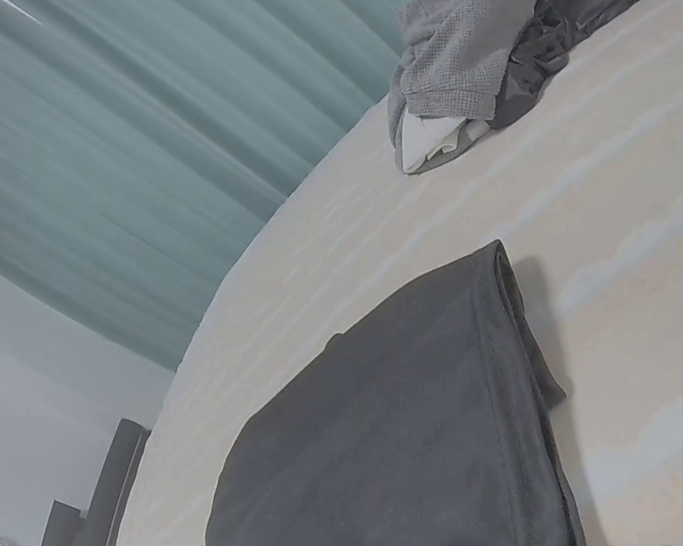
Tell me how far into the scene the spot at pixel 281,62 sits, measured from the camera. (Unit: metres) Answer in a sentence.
In camera coordinates, the spot at pixel 281,62 has a depth of 1.50 metres.
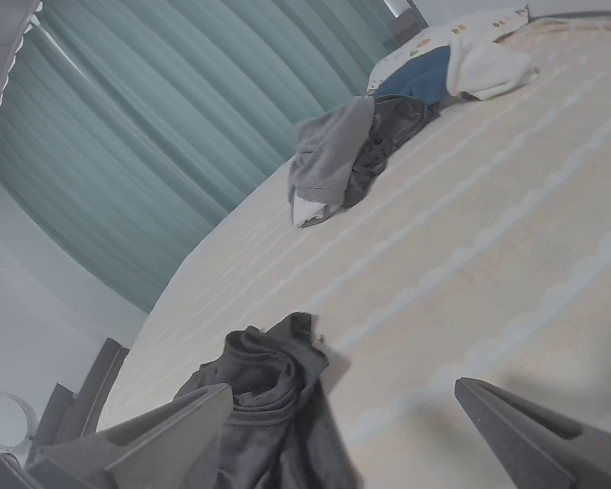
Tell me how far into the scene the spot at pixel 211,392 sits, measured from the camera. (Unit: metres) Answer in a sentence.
In camera coordinates, the spot at pixel 211,392 has a depth of 0.08 metres.
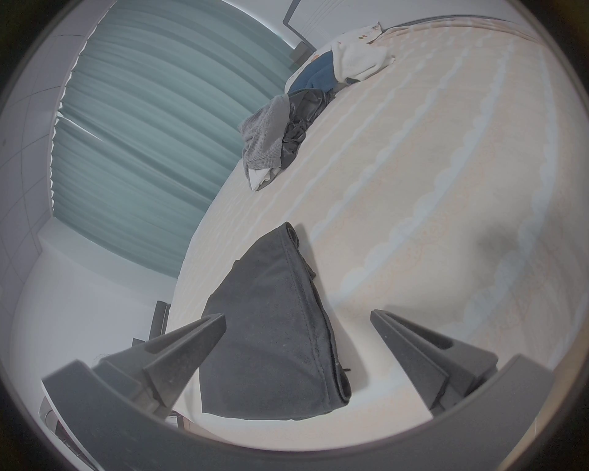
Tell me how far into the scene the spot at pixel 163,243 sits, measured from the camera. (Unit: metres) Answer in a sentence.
In camera coordinates, the spot at pixel 163,243 has a depth of 1.79 metres.
